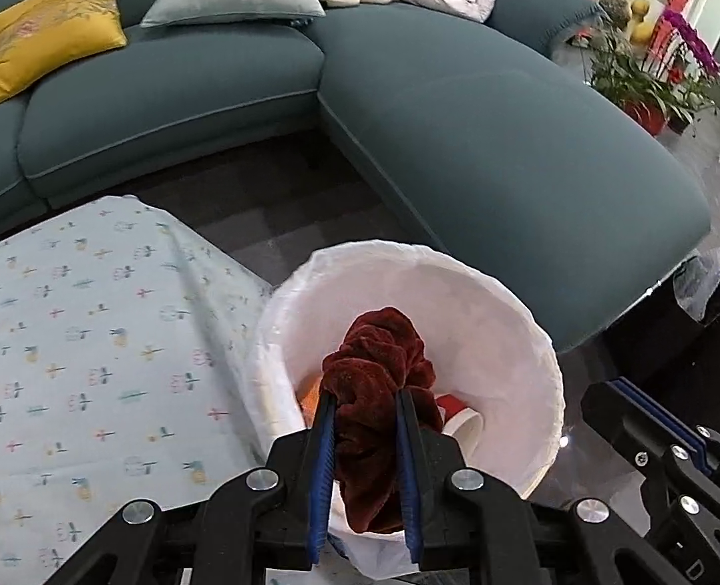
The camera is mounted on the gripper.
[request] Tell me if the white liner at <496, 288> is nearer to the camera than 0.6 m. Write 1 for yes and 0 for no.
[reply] 1
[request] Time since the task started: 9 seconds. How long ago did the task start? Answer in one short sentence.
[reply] The task started 9 seconds ago.
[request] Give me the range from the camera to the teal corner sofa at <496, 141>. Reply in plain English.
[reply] The camera sees the teal corner sofa at <496, 141> at a depth of 0.611 m.
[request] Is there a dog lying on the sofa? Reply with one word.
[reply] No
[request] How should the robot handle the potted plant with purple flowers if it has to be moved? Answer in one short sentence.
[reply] Hold it by the pot and keep it upright so the stems and flowers aren't damaged.
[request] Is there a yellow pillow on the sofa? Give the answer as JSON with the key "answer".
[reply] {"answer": "yes"}
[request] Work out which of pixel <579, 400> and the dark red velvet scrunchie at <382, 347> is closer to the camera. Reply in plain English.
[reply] Of the two, pixel <579, 400> and the dark red velvet scrunchie at <382, 347>, the one nearest the camera is the dark red velvet scrunchie at <382, 347>.
